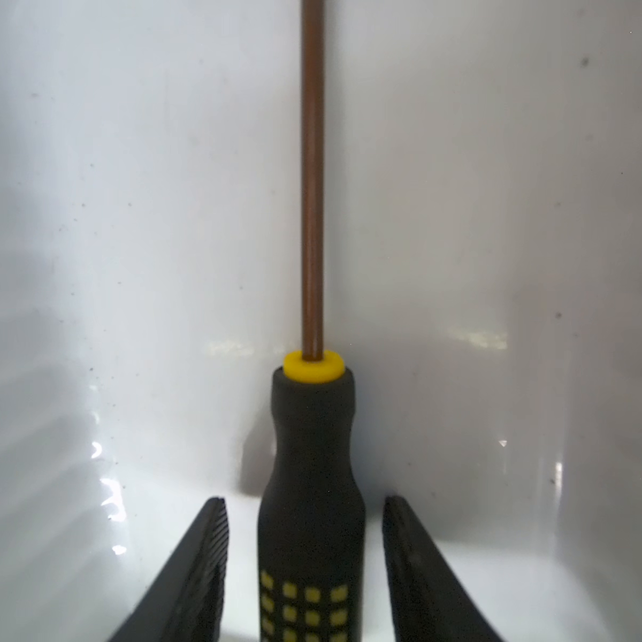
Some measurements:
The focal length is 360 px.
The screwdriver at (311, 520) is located 1.6 centimeters from the end effector's fingertips.
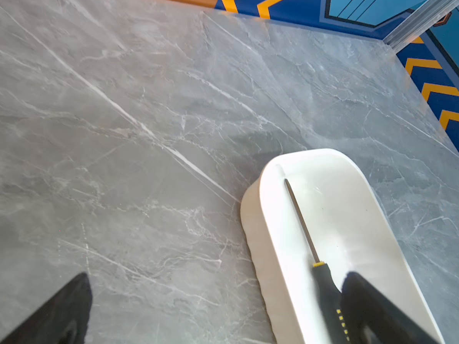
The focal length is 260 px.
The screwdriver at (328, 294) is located 25.0 centimeters from the end effector's fingertips.
